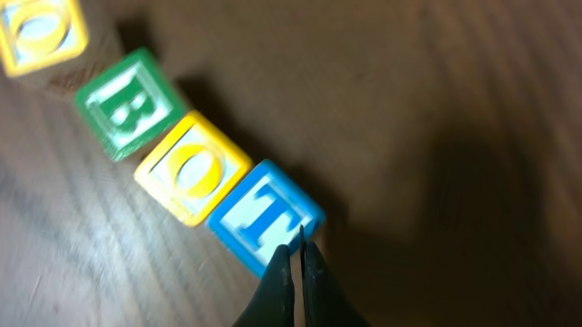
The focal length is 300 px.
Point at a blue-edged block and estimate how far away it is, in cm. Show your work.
Location: (257, 218)
Opposite edges: (232, 251), (297, 186)
Size in the image = √((297 − 232)² + (251 − 186)²) = 92 px
True size ≈ 3.1 cm
Distance from the camera = focal length × true size / size in the image = 300 × 3.1 / 92 = 10.1 cm
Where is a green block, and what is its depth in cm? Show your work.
Location: (130, 104)
Opposite edges: (92, 129), (166, 80)
Size in the image = √((166 − 92)² + (129 − 80)²) = 89 px
True size ≈ 3.1 cm
Distance from the camera = focal length × true size / size in the image = 300 × 3.1 / 89 = 10.4 cm
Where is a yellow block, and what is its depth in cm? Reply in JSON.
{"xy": [43, 27], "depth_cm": 10.6}
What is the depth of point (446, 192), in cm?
13.4
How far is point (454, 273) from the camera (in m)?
0.131
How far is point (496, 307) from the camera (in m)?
0.130
